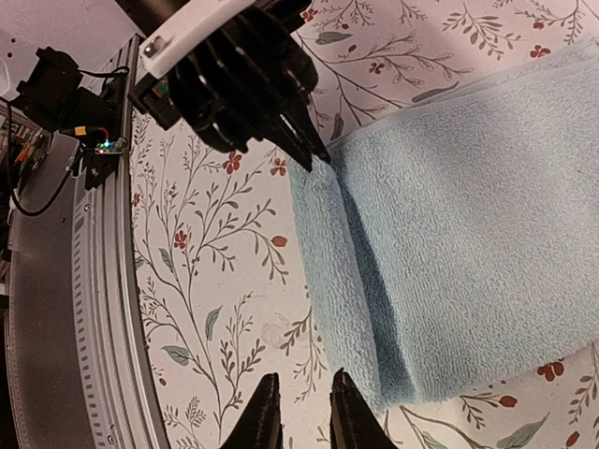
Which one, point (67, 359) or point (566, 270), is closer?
point (566, 270)

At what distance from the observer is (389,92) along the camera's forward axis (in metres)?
0.201

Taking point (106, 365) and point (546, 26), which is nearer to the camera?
point (546, 26)

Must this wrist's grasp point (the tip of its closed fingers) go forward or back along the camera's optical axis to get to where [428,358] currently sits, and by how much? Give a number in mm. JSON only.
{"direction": "forward", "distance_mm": 42}

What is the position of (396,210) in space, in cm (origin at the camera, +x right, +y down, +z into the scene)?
(5.0, -0.6, 16.4)

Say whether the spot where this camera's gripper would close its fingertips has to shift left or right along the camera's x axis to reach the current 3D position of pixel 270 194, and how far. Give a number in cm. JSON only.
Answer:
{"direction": "left", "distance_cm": 2.2}

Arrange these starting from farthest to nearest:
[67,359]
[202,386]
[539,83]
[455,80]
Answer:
1. [67,359]
2. [202,386]
3. [455,80]
4. [539,83]

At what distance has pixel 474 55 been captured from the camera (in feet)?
0.586

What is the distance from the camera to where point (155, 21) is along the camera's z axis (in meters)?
0.124

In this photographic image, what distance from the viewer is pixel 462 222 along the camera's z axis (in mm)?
148

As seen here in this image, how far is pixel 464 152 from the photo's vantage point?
157 millimetres

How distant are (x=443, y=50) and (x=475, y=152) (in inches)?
3.66

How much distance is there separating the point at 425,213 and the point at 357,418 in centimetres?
11.8

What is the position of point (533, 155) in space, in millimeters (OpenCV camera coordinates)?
(126, -36, 139)

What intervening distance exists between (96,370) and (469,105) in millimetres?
402

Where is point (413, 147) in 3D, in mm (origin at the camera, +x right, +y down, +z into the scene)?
(63, -42, 168)

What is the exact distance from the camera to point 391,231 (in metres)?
0.162

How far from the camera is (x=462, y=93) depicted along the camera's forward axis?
16.8cm

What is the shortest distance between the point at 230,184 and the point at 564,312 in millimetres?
234

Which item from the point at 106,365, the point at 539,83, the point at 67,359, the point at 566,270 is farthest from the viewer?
the point at 67,359

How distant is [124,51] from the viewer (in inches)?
18.30

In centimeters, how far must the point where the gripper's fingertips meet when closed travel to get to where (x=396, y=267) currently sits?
8.4

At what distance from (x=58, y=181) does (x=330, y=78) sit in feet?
1.604

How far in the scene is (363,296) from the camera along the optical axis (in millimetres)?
157

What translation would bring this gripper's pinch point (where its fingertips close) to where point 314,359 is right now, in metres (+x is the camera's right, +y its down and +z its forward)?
(0.006, 0.029, 0.084)

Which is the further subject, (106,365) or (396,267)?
(106,365)

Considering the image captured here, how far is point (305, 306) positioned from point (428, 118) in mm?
134
